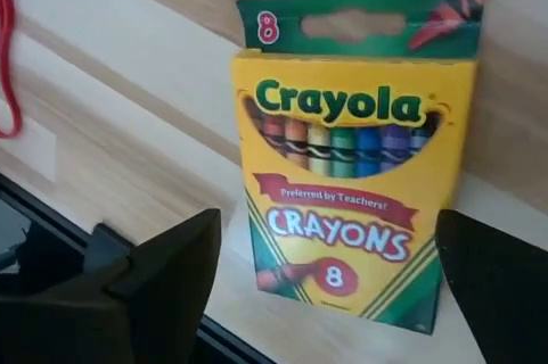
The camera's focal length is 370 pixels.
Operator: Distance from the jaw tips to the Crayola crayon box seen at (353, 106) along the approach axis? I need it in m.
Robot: 0.010 m
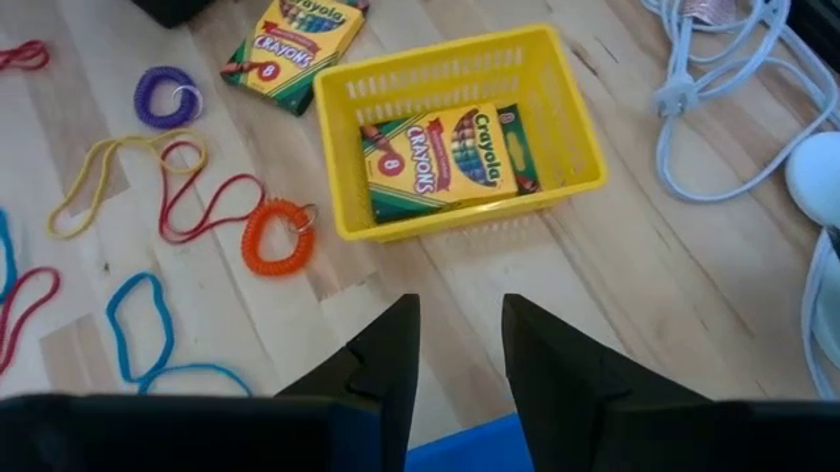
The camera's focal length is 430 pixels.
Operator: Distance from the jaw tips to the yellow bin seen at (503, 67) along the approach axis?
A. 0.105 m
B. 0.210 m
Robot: B. 0.210 m
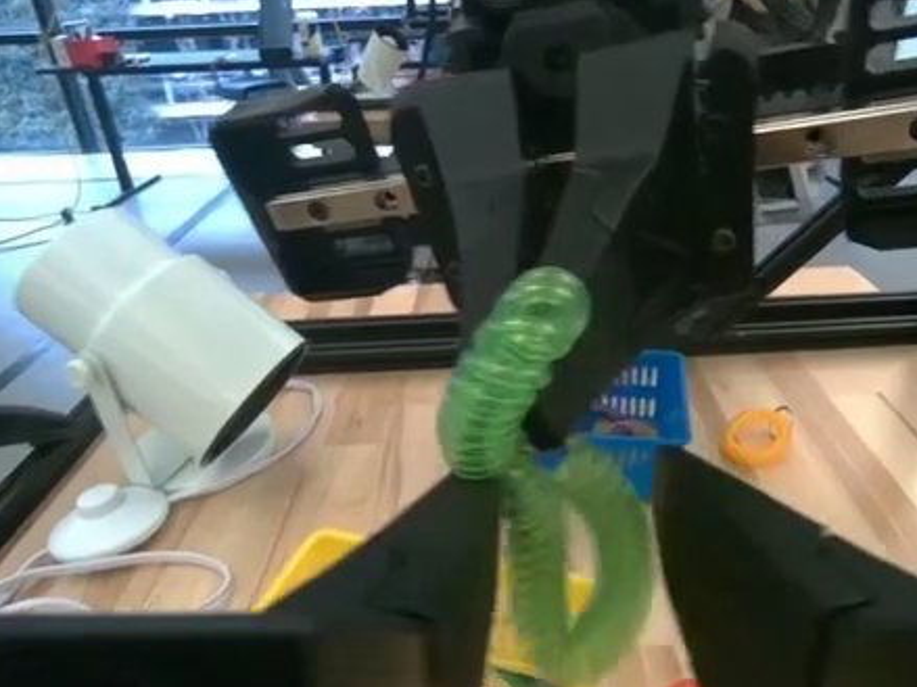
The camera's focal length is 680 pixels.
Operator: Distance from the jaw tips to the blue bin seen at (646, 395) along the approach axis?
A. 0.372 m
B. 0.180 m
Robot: A. 0.372 m
